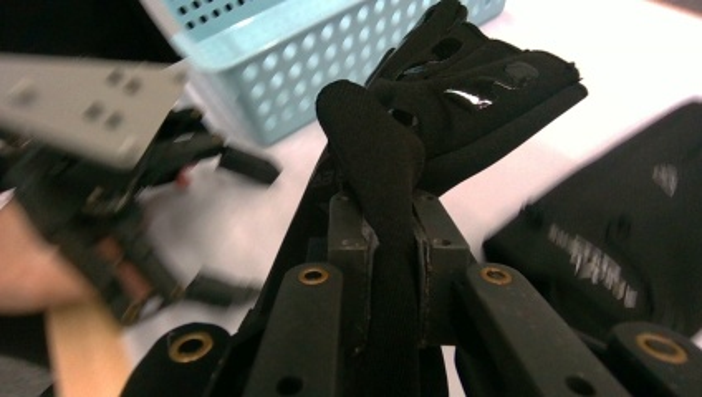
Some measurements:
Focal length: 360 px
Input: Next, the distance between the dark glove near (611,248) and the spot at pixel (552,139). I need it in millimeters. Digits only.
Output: 96
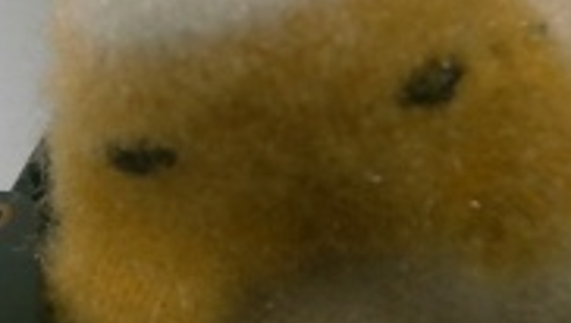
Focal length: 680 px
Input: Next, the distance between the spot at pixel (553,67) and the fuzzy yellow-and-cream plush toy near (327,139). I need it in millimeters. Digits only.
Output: 22
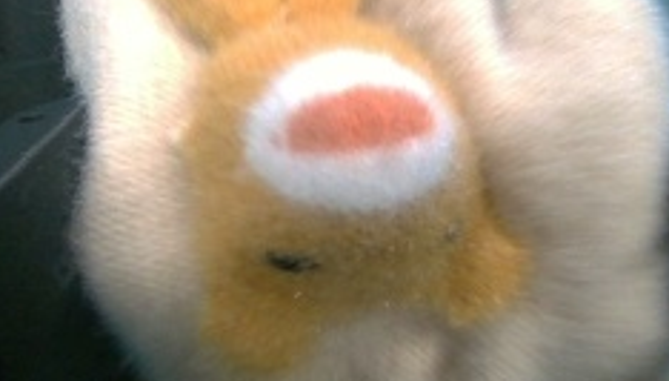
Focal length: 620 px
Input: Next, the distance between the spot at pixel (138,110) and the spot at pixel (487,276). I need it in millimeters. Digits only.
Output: 52
